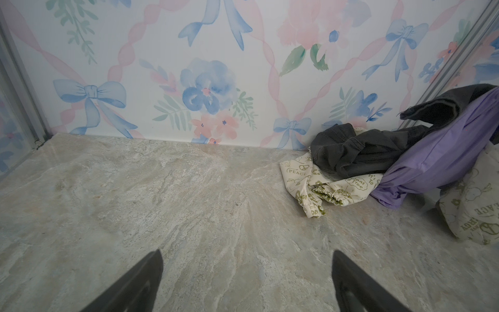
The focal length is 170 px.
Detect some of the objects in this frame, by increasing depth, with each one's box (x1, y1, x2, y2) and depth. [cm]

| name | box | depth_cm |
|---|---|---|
| cream printed cloth | [280, 151, 383, 218] | 45.2 |
| dark gray cloth | [310, 124, 428, 178] | 49.2 |

